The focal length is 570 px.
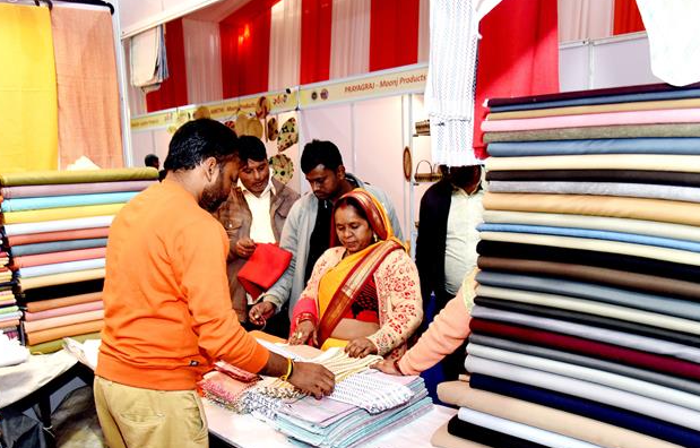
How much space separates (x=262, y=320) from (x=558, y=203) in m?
2.25

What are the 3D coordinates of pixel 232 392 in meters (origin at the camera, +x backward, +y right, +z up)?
(-2.00, -0.42, -0.60)

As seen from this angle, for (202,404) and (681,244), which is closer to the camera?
(681,244)

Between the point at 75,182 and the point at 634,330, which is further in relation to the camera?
the point at 75,182

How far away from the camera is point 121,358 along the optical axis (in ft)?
6.01

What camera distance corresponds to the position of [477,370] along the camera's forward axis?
54.8 inches

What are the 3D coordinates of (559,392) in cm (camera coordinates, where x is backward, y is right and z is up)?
(-127, 46, -37)

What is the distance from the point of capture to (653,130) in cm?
111

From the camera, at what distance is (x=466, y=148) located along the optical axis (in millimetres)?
1512

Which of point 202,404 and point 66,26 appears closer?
point 202,404

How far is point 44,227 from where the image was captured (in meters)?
2.51

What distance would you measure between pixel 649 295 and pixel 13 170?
3.11 meters

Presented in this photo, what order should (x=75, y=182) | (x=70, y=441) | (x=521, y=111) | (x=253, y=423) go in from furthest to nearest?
(x=70, y=441), (x=75, y=182), (x=253, y=423), (x=521, y=111)

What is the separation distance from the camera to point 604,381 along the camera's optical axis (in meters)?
1.18

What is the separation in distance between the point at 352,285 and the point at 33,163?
6.38 ft

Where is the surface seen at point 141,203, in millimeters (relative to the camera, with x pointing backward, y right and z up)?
(-1805, -669, 67)

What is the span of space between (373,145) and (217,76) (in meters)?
5.05

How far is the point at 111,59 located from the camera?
3.36m

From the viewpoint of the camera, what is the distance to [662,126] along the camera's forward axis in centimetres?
110

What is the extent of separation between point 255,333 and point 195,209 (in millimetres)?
1059

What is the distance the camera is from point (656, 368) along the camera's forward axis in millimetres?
1118

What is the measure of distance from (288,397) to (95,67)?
2444 millimetres

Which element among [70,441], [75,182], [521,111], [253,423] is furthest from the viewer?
[70,441]
